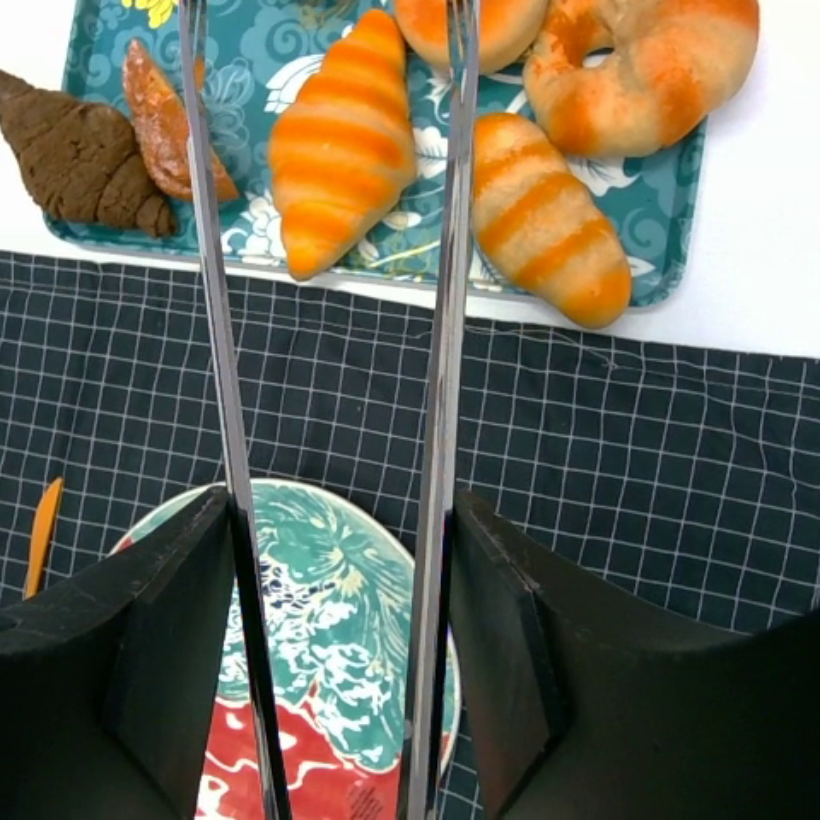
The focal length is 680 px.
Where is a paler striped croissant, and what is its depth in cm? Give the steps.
Location: (340, 146)
Opposite edges: (266, 151), (412, 137)
Span in the image = √((412 − 266)² + (151 − 137)²) = 147 px
Real span ≈ 7.9 cm
Distance from the camera = focal length × real span ÷ span in the image = 680 × 7.9 ÷ 147 = 36.5 cm
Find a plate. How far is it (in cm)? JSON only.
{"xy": [337, 573], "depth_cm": 37.4}
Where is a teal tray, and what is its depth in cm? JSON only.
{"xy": [265, 43], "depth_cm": 40.6}
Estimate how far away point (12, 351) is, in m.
0.43
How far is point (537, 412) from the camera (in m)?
0.36
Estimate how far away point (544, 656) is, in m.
0.07
